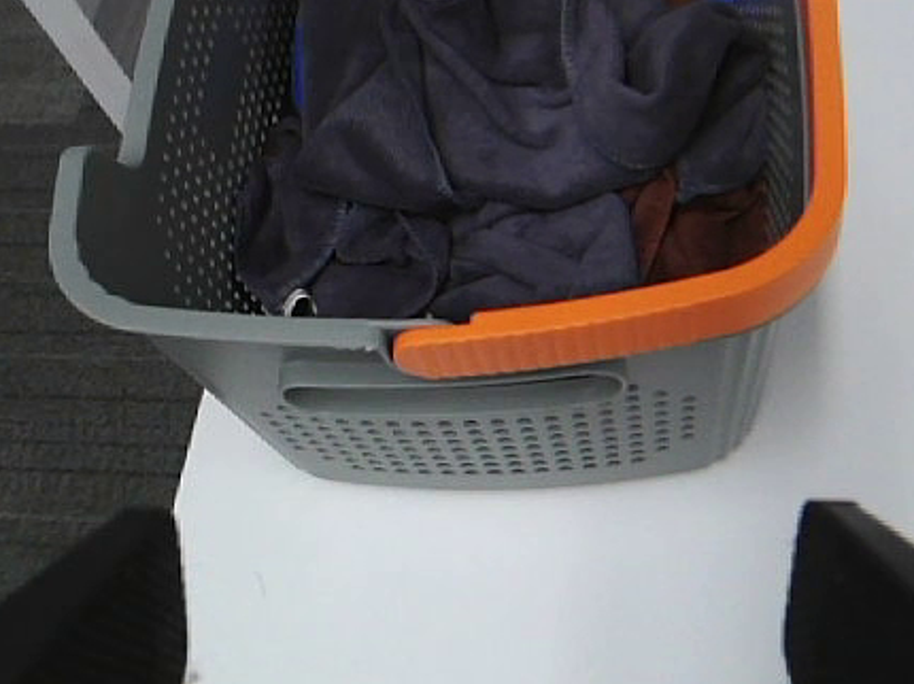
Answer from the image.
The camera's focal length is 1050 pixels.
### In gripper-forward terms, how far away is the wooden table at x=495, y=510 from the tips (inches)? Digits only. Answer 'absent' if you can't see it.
absent

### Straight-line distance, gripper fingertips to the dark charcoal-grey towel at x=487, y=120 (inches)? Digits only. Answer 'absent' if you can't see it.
16.0

